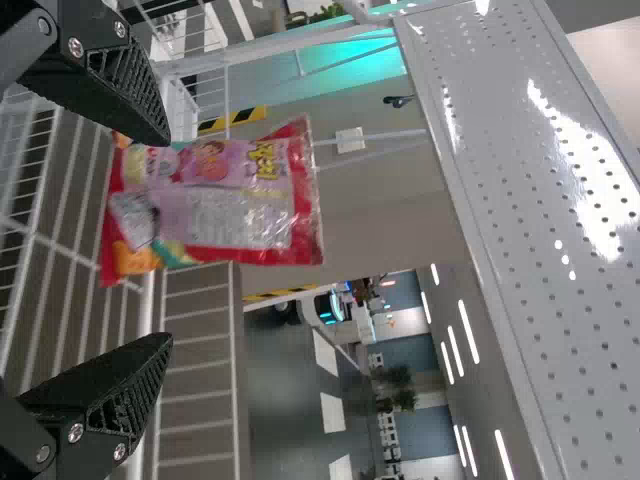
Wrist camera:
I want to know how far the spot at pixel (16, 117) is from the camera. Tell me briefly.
About 60.0 cm.
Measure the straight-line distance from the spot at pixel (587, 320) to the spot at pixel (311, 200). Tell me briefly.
27.3 cm or so.
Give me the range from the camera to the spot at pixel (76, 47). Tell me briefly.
Depth: 10.5 cm.
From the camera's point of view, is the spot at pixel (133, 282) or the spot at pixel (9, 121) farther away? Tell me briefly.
It would be the spot at pixel (9, 121).
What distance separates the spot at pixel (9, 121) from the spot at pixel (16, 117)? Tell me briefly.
I'd say 1.3 cm.
